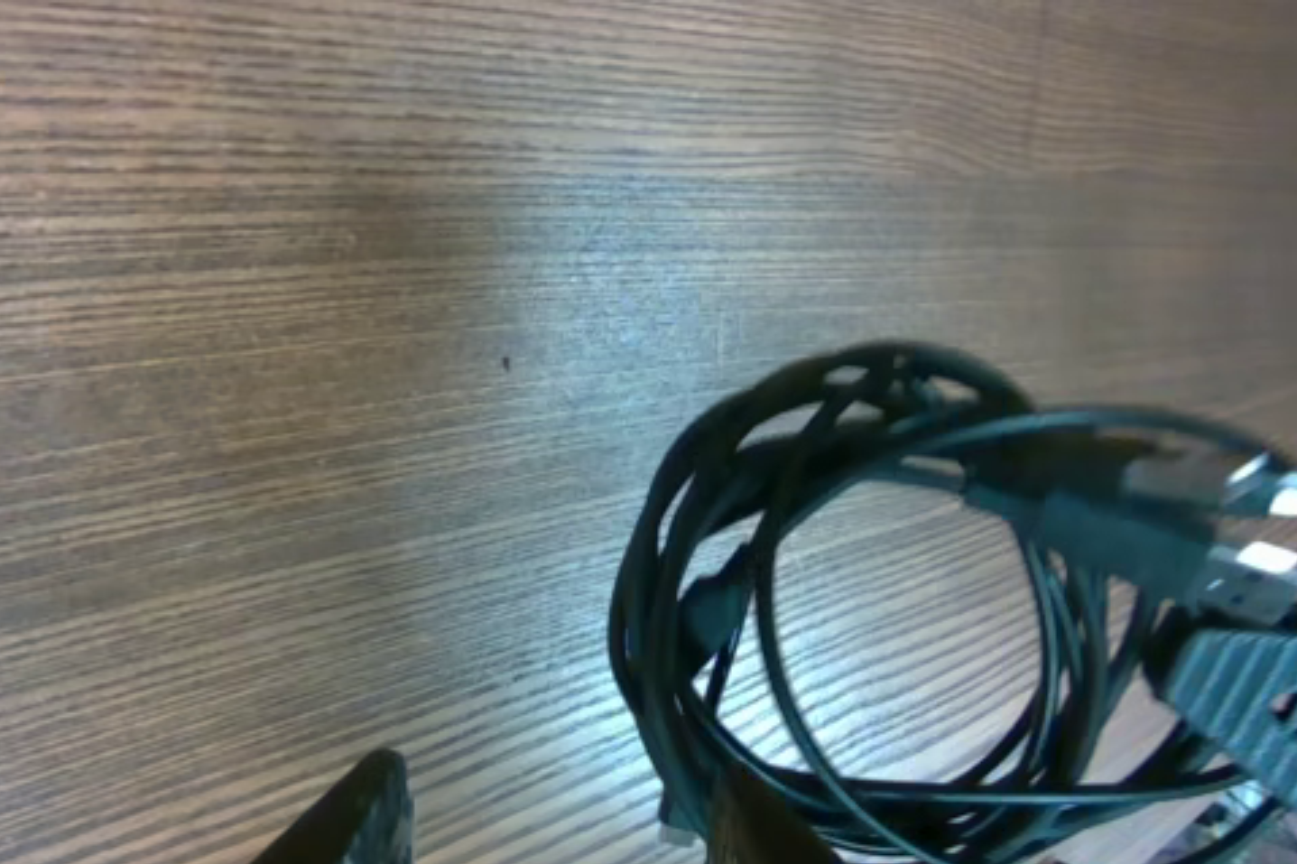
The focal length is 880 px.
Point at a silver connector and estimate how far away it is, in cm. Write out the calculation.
Position in the image: (1252, 583)
Opposite edges: (1241, 619), (1266, 545)
Size in pixels = √((1266 − 1241)² + (619 − 545)²) = 78 px
Physical size ≈ 1.3 cm
Depth = focal length × physical size / size in pixels = 880 × 1.3 / 78 = 14.7 cm
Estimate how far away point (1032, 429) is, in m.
0.148
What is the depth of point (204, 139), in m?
0.168
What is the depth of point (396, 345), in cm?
19.8
